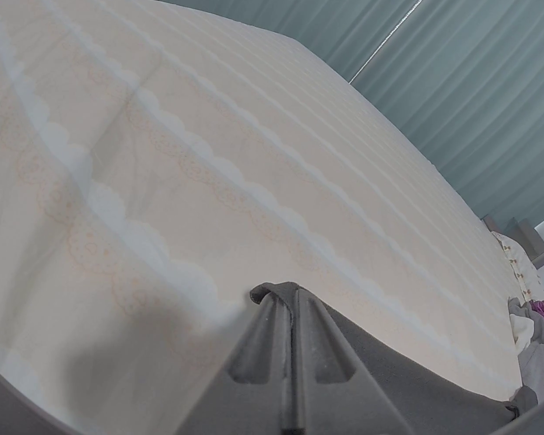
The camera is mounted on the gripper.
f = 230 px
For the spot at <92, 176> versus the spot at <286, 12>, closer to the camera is the spot at <92, 176>.
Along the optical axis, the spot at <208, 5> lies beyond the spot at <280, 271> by 111.0 cm.
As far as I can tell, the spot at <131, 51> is 17.0 cm from the camera.
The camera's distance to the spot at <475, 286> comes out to 32.6 cm.
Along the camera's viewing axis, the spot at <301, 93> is 37.4 cm out.
